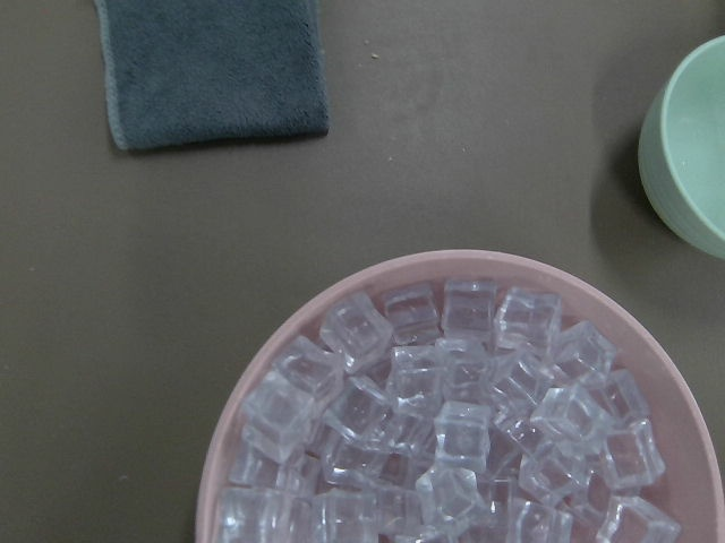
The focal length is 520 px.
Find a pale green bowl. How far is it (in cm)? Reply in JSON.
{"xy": [683, 130], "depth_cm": 32.6}
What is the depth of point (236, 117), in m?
0.299
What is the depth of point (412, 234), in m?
0.311
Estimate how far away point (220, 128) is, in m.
0.297
